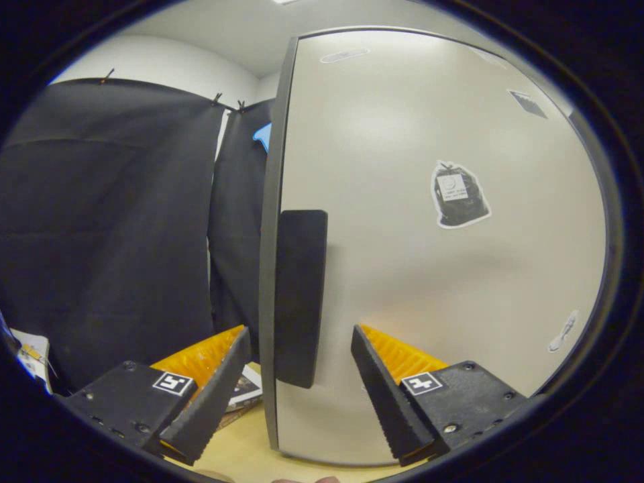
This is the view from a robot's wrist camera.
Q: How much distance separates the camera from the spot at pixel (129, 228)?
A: About 36.0cm.
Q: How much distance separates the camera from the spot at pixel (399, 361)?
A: About 9.6cm.
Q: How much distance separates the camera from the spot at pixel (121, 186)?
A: About 31.4cm.
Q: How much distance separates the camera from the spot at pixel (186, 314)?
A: About 51.2cm.
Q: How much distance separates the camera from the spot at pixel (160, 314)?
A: About 43.9cm.
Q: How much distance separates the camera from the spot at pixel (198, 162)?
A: About 50.8cm.
